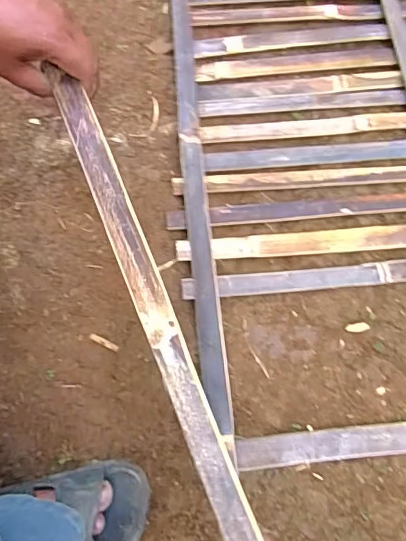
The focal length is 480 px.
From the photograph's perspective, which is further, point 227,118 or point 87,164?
point 227,118

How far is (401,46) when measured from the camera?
75.1cm

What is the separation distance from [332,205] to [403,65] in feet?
0.935

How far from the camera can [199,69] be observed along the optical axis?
29.58 inches

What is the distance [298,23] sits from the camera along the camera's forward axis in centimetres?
77.1

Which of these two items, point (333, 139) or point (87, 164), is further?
point (333, 139)

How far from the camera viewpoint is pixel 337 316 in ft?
2.068

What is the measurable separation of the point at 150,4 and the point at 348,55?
1.124 ft

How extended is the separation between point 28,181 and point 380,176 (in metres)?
0.513

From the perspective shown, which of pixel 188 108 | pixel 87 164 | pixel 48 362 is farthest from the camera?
pixel 188 108

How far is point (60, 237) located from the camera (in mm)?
682

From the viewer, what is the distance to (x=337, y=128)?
0.710m

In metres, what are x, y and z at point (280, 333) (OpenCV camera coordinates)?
(0.105, 0.081, 0.634)

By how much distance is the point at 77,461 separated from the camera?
23.28 inches

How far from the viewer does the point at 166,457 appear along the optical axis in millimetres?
593

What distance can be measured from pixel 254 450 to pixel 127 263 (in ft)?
1.009

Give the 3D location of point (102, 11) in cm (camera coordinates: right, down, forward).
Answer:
(-16.5, -43.9, 80.5)

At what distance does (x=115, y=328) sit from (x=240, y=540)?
13.07 inches

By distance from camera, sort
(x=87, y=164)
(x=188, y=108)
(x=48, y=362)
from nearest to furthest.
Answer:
(x=87, y=164) < (x=48, y=362) < (x=188, y=108)

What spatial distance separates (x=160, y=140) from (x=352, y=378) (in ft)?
1.433

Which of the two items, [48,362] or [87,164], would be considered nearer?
[87,164]

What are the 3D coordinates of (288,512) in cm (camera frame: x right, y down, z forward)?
(10.3, 28.1, 57.0)

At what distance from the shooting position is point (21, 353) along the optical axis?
642 millimetres
